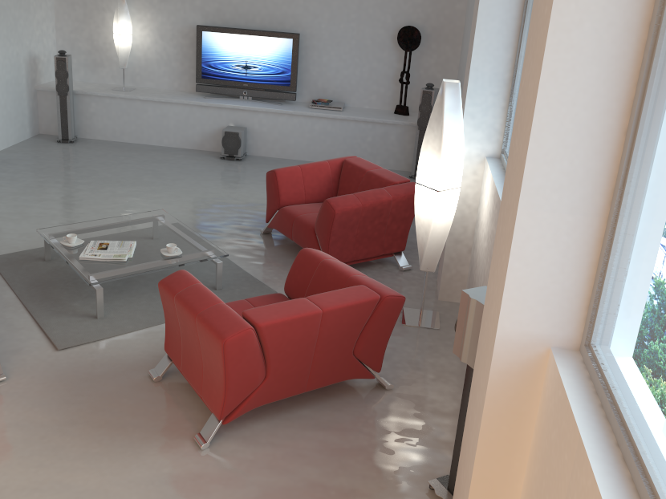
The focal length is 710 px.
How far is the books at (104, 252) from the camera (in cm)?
537.0
